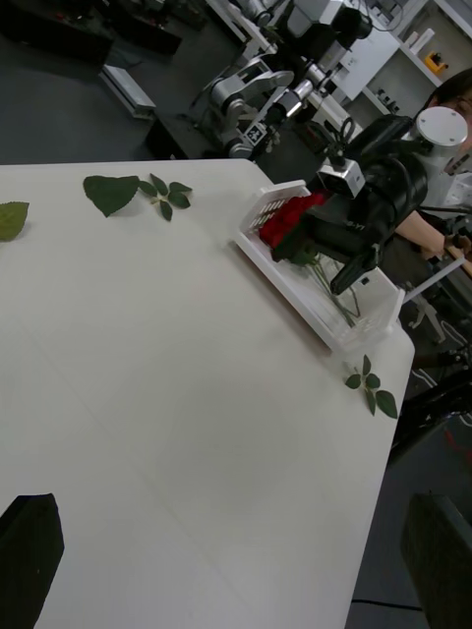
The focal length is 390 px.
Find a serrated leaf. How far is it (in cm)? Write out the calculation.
Pixel: (14, 217)
Edges: (14, 201), (14, 238)
Apparent span = 238 - 201 = 37 px
Real span: about 4.5 cm
Distance = focal length * real span / apparent span = 390 * 4.5 / 37 = 47.4 cm
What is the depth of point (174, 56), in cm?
367.5
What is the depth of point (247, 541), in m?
0.425
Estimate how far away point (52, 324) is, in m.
0.435
